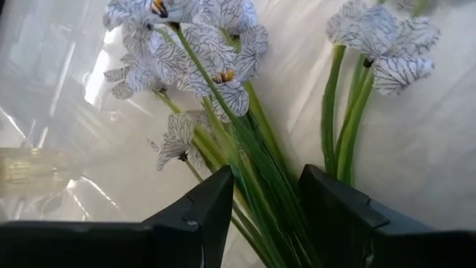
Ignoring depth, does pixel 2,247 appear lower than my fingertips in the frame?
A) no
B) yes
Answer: B
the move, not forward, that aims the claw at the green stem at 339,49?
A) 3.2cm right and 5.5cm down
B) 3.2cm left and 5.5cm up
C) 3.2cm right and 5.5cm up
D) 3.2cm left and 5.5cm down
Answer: C
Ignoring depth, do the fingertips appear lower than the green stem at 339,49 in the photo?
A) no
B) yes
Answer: B
